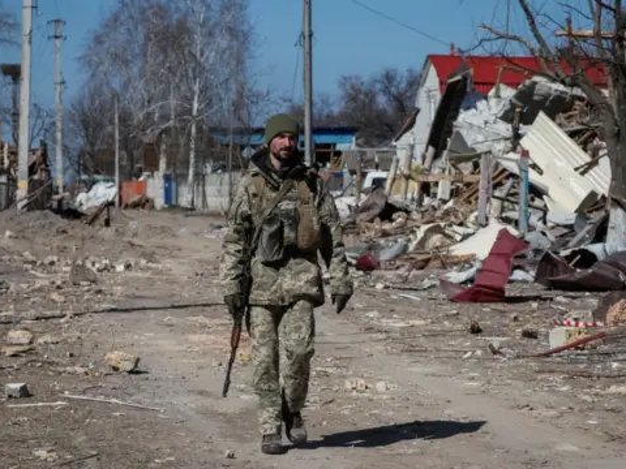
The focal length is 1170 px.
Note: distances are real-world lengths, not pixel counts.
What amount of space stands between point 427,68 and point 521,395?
144 ft

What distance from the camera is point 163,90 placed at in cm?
6456

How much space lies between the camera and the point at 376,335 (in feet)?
39.8

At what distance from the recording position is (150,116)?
65913 millimetres

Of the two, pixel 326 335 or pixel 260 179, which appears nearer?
pixel 260 179

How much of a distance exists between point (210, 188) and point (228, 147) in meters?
2.24

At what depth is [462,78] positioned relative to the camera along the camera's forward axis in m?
35.4

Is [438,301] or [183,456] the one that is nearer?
[183,456]

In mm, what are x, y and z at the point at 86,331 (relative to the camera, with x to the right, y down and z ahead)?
(-2309, 992, 11929)

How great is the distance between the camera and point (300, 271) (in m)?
6.49

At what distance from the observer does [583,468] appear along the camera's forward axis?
6.07 metres

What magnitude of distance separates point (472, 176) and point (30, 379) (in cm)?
2112

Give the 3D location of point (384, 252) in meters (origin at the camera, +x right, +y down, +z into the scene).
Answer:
(1.33, 0.33, 22.10)

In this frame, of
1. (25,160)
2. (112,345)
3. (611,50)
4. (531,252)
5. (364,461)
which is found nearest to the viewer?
(364,461)

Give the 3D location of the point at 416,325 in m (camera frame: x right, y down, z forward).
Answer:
(1.14, 1.00, 12.96)

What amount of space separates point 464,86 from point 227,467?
30999 millimetres

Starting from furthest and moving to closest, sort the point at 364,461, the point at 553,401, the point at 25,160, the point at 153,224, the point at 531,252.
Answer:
the point at 153,224 > the point at 25,160 > the point at 531,252 > the point at 553,401 > the point at 364,461

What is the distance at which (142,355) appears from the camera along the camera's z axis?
10387 mm

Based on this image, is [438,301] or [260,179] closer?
[260,179]

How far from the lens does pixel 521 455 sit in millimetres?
6406

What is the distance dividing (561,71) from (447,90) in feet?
64.9

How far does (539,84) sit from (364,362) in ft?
68.6

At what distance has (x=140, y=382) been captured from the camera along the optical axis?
29.0 ft
